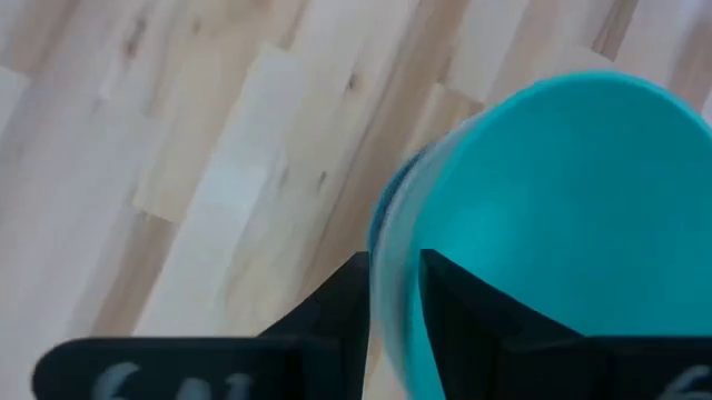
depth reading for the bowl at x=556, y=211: 18.0 centimeters
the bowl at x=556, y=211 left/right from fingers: 8.8 centimeters right
